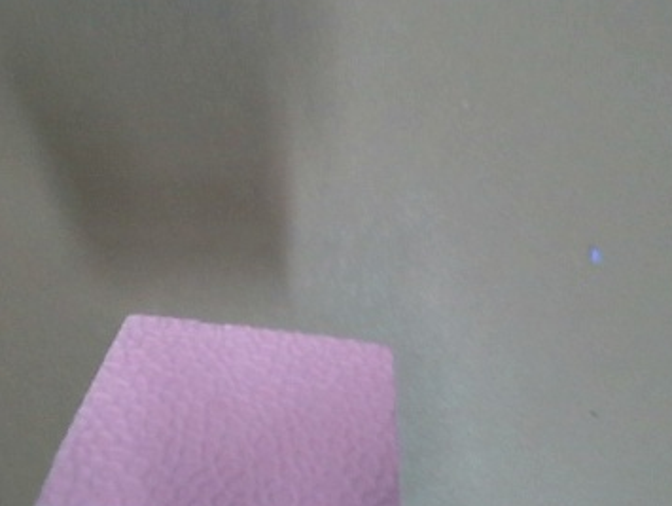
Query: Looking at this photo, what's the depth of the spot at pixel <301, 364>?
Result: 15.1 centimeters.
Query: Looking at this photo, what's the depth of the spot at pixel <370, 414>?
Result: 14.1 centimeters.
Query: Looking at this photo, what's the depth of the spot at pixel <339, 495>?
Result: 12.1 centimeters.
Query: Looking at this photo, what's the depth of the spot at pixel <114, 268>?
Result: 25.2 centimeters.
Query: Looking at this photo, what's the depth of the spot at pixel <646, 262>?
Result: 27.2 centimeters.
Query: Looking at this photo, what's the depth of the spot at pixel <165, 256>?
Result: 25.3 centimeters.
